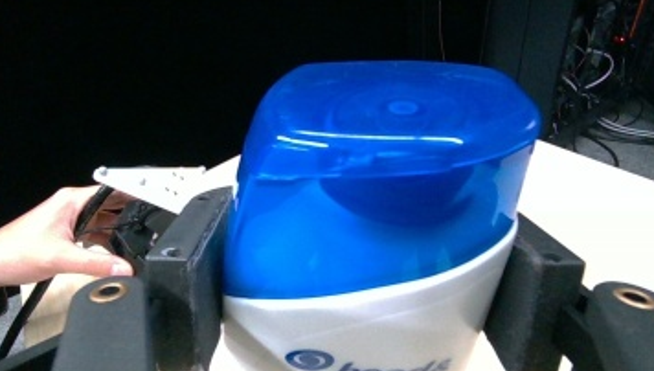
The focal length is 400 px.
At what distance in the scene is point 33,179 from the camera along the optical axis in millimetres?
882

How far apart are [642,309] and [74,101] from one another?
1.04m

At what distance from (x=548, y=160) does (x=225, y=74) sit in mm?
838

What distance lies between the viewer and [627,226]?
39.3 centimetres

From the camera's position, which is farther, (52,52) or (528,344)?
(52,52)

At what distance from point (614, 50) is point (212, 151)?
4.933 feet

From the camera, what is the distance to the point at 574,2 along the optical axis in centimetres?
117.6

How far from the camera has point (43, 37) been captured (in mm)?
790

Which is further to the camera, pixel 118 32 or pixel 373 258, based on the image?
pixel 118 32

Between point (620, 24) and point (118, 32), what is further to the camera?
point (620, 24)

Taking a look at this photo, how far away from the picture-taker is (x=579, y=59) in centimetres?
143.8

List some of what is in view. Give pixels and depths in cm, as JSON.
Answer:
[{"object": "blue cap", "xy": [384, 177], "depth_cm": 6.0}]

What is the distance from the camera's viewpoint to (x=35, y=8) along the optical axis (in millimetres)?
765

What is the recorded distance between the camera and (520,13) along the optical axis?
50.68 inches

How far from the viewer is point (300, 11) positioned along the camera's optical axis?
1136mm

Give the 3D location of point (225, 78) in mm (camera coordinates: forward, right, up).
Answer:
(1071, -278, 293)

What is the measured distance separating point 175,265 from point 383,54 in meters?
1.43

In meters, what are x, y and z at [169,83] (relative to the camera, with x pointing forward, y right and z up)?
(0.986, -0.398, 0.258)
